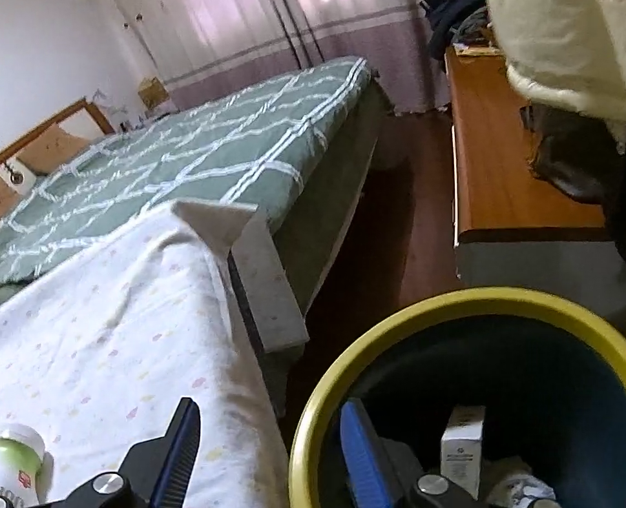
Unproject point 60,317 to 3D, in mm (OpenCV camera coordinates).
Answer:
(-253, 57, 338)

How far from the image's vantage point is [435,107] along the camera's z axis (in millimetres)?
2561

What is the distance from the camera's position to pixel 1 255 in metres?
1.470

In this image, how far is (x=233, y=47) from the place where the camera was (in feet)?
9.046

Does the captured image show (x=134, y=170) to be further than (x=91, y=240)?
Yes

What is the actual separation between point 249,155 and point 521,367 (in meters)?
0.970

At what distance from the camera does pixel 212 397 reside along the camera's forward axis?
0.210 m

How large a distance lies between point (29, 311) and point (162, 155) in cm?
135.1

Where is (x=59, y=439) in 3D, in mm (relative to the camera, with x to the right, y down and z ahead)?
(-173, 124, 210)

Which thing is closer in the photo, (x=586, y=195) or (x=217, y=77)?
(x=586, y=195)

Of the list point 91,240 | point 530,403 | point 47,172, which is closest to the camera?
point 530,403

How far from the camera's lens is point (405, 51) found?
237.3 cm

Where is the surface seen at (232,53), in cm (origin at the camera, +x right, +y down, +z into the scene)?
(-57.3, -158.8, 278.7)

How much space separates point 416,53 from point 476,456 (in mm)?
2645

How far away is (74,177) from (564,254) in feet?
7.973

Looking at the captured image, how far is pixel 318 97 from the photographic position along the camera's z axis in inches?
55.99

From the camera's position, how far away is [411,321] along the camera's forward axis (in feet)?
0.894

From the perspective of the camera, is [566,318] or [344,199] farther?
[344,199]

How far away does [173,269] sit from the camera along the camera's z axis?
1.093 feet

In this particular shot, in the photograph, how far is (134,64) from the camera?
3.041 meters

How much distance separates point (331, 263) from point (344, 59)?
1327mm

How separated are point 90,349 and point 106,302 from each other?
0.180 feet

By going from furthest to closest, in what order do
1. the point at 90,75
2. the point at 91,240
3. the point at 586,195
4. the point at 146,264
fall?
the point at 90,75
the point at 91,240
the point at 586,195
the point at 146,264
